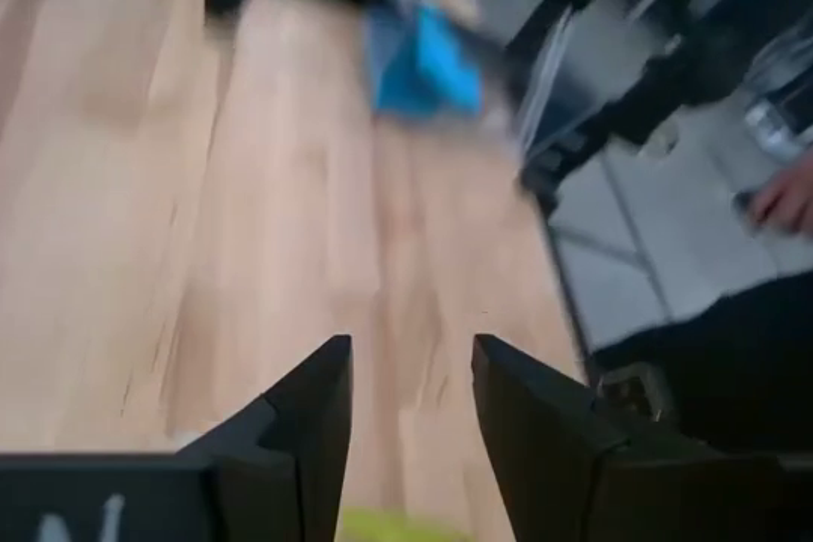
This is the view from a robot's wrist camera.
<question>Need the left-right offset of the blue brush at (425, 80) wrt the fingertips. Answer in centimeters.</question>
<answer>4.0 centimeters to the right</answer>
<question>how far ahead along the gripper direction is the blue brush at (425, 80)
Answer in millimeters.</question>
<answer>406 millimeters</answer>
